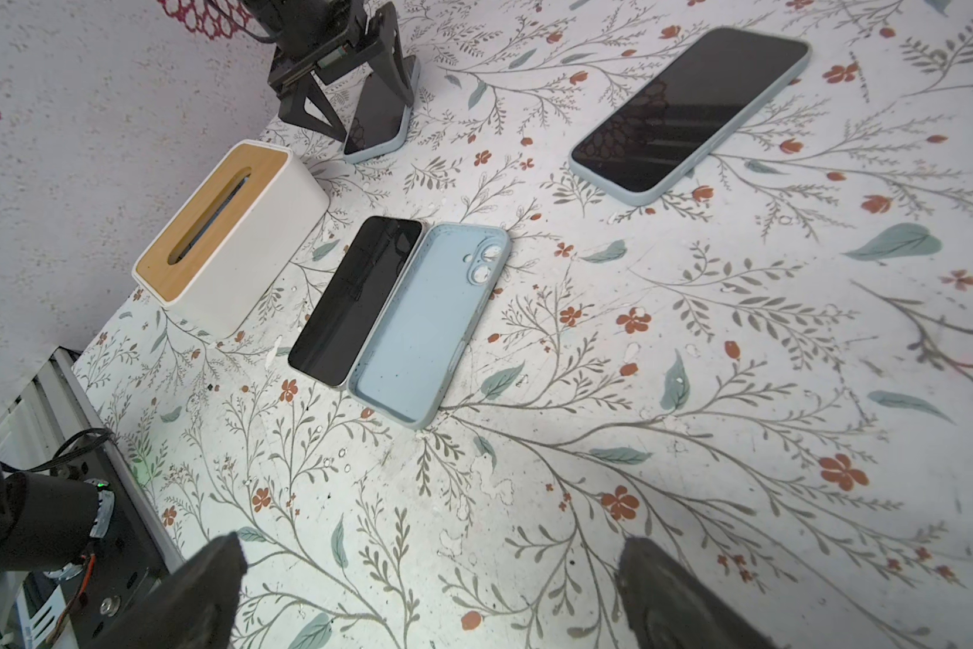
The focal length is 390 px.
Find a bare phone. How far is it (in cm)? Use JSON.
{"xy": [355, 299], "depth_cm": 32.6}
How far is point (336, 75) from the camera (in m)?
0.37
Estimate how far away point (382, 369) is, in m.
0.29
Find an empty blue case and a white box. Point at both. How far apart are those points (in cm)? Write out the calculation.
Empty blue case: at (424, 323), depth ≈ 29.3 cm
White box: at (241, 261), depth ≈ 36.8 cm
Offset in the image plane ≈ 18.2 cm
Depth offset = 36.8 - 29.3 = 7.5 cm
Total distance = √(offset in the image plane² + depth offset²) = √(18.2² + 7.5²) = 19.7 cm
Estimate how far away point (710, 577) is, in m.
0.17
